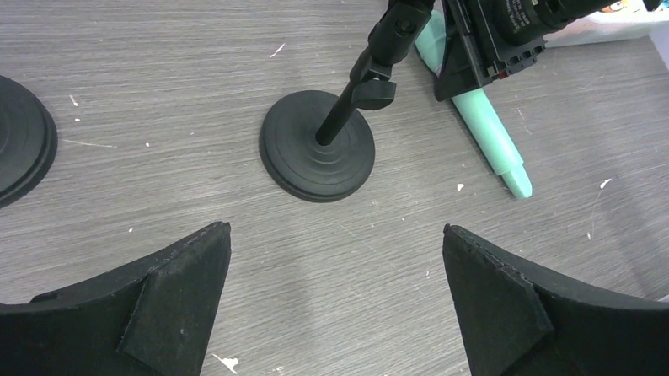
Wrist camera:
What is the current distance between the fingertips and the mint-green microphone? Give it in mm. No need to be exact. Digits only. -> 305
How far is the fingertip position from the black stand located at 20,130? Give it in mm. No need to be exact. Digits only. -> 263
